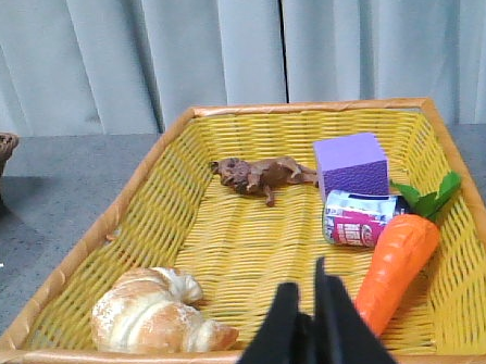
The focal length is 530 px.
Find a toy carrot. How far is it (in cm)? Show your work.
Pixel: (409, 240)
Edge pixels: (378, 240), (428, 258)
Apparent size = sqrt((428 - 378)**2 + (258 - 240)**2) = 53 px
Actual size ~ 3.8 cm
Depth = focal length * actual size / apparent size = 530 * 3.8 / 53 = 38.0 cm
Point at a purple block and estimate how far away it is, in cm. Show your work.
Pixel: (351, 162)
Edge pixels: (319, 171), (387, 162)
Apparent size = sqrt((387 - 319)**2 + (171 - 162)**2) = 69 px
Actual size ~ 6.1 cm
Depth = focal length * actual size / apparent size = 530 * 6.1 / 69 = 46.9 cm
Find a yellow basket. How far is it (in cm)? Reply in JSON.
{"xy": [460, 319], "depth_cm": 33.6}
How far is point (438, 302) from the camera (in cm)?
37.7
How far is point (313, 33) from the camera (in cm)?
70.6
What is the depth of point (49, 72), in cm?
76.5
